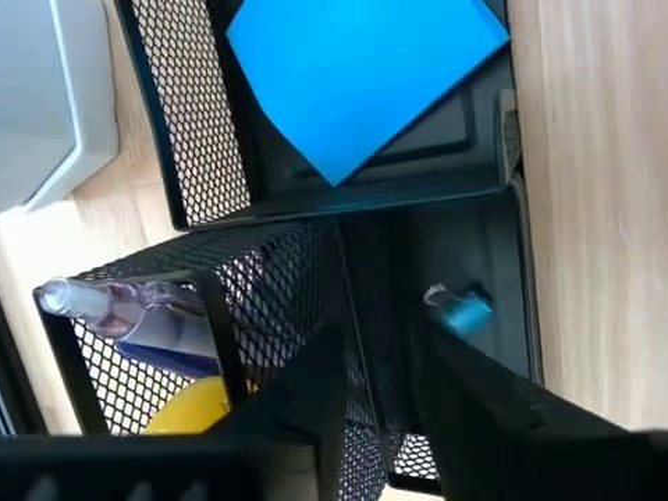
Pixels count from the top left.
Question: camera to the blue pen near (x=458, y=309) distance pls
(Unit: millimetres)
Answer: 165 mm

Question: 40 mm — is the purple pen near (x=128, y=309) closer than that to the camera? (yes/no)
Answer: No

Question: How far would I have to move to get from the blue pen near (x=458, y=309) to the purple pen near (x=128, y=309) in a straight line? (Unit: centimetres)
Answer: 12.0 cm

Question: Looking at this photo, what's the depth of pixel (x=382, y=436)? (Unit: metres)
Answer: 0.160 m

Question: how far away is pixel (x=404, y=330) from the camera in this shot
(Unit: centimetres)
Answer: 17.7 cm

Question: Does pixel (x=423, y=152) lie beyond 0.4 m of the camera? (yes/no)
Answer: No

